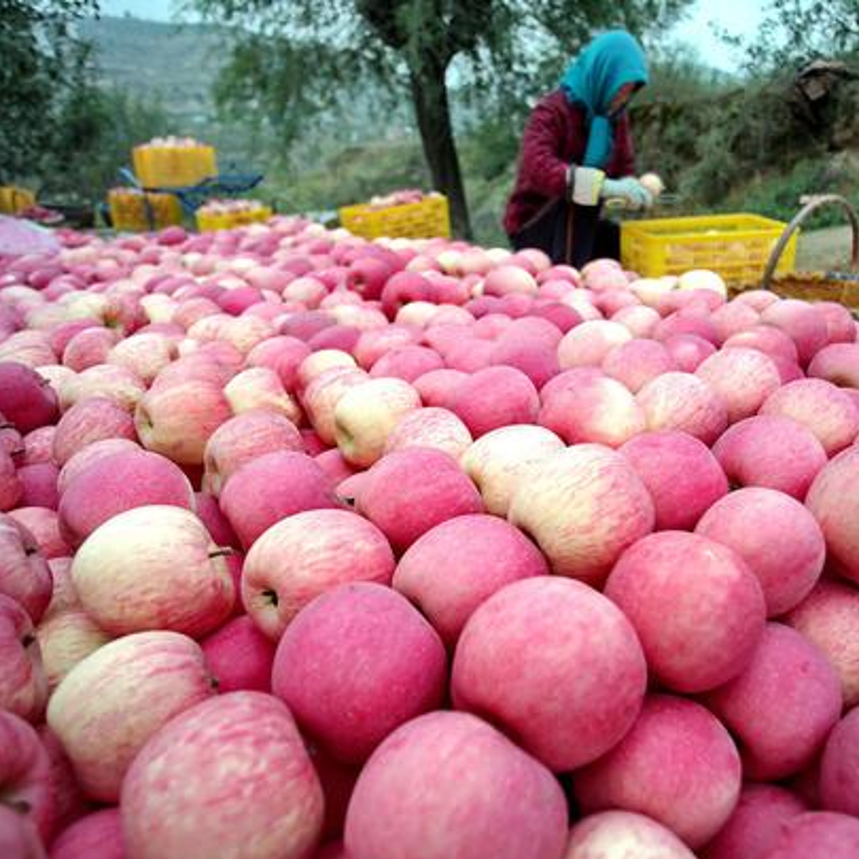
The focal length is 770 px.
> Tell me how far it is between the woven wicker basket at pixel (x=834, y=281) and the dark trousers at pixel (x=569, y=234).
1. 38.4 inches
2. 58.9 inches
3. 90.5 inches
1. 38.4 inches
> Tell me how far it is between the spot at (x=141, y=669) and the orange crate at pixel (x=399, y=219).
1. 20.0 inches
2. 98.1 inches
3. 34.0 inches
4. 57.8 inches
2. 98.1 inches
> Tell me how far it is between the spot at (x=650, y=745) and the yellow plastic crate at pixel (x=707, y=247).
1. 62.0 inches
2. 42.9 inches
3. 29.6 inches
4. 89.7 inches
1. 62.0 inches
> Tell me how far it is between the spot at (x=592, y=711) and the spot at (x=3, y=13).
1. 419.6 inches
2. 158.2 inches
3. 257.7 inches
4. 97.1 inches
2. 158.2 inches
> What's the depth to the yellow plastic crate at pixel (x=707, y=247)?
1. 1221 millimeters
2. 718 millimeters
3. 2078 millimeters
3. 2078 millimeters
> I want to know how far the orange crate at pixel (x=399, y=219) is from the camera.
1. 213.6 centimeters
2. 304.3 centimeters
2. 304.3 centimeters
